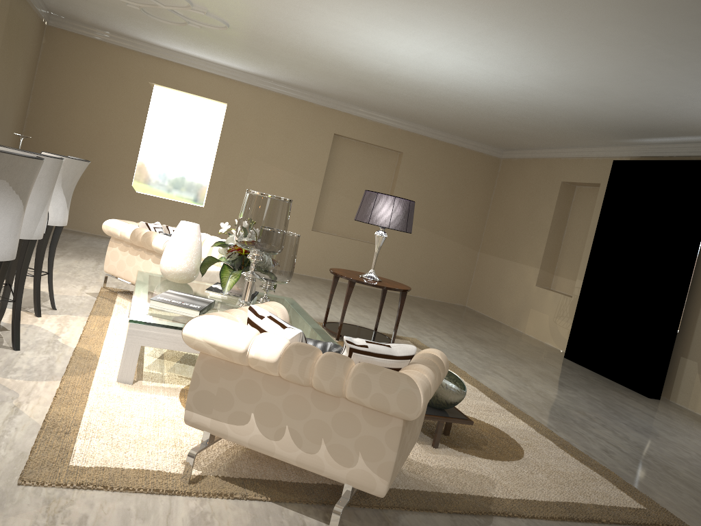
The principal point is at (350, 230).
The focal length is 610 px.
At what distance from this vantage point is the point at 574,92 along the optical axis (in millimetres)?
4958

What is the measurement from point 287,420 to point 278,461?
43 centimetres

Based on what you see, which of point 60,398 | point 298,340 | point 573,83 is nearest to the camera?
point 298,340

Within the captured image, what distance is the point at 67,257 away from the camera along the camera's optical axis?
17.9 feet

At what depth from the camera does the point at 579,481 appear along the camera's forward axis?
2.86 metres

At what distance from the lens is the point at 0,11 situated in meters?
4.94

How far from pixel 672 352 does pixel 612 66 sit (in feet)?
9.36

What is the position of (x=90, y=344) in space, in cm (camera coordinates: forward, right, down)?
(319, -137, 60)

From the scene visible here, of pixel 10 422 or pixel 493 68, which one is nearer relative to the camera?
pixel 10 422

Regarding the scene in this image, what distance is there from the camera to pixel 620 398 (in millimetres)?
5015

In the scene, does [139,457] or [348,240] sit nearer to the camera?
[139,457]

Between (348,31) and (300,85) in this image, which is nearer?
(348,31)

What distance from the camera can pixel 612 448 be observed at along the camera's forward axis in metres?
3.57

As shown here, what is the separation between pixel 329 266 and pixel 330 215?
0.71 metres

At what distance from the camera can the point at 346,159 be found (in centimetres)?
834

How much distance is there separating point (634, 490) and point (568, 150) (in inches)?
205

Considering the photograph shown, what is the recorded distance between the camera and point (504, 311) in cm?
805

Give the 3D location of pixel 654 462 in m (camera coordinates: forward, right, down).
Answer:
(3.48, 1.74, 1.33)

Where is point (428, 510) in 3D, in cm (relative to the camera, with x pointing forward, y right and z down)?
(223, 29, 103)

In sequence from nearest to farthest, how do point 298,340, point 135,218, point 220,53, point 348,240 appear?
point 298,340
point 220,53
point 135,218
point 348,240

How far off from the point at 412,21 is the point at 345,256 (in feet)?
14.9

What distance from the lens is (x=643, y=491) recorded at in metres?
2.98

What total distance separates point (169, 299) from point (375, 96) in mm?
4622
